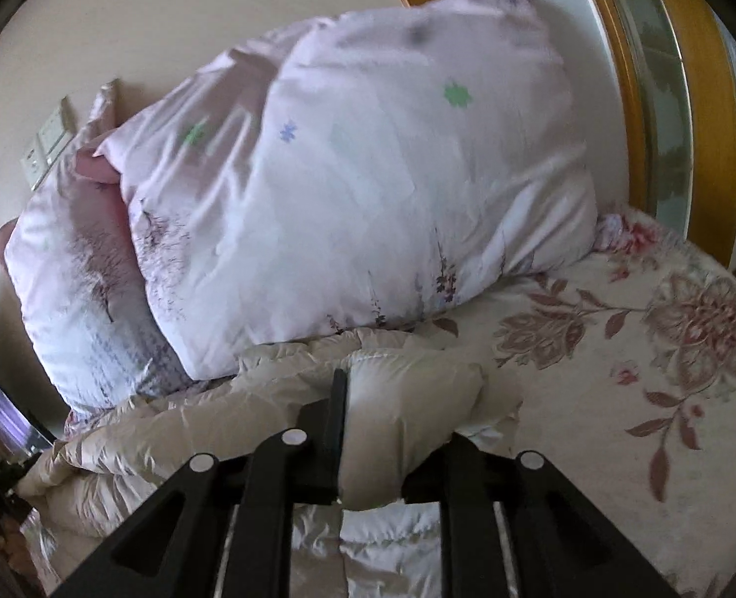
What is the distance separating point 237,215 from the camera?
23.3cm

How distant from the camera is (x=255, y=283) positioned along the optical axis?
0.243 m

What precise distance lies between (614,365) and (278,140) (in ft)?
1.056

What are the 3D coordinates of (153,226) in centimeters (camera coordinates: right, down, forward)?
(-22.5, -7.8, 25.4)

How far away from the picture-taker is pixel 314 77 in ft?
0.639

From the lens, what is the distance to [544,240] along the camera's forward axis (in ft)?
0.794

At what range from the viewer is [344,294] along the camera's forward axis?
0.800 feet

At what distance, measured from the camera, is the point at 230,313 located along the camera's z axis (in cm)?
25.6

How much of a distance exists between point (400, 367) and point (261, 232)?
182 mm

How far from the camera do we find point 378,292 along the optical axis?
9.62 inches

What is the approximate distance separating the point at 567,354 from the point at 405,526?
0.178 m

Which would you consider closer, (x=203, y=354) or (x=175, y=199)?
(x=175, y=199)

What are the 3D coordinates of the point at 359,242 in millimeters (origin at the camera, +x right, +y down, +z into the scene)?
(-6, -42, 223)

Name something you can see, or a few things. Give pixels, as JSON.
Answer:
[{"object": "floral bedspread", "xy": [637, 378]}]

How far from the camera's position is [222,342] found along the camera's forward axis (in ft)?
0.888

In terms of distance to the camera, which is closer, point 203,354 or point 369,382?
point 369,382

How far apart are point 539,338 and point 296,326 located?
21.1 cm

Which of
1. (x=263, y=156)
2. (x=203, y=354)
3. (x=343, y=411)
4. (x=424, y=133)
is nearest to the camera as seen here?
(x=343, y=411)
